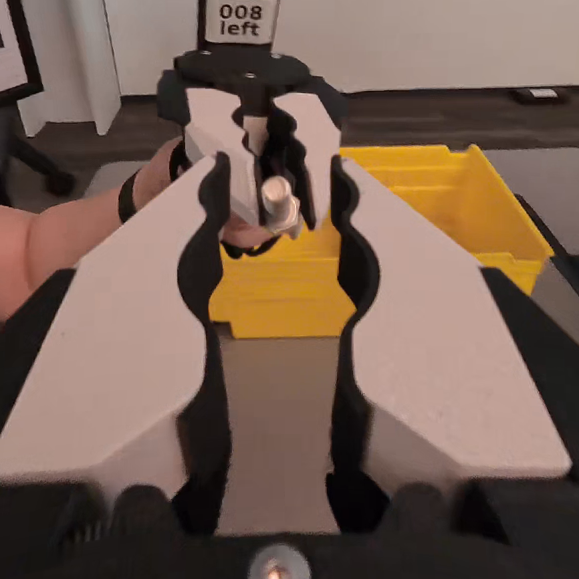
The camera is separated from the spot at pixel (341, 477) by 41.4 cm.
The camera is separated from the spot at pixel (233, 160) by 20.2 cm.
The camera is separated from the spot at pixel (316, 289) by 47.7 cm.
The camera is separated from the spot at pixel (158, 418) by 7.2 cm.
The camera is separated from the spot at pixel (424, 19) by 270.0 cm.
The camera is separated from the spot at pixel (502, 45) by 281.7 cm.
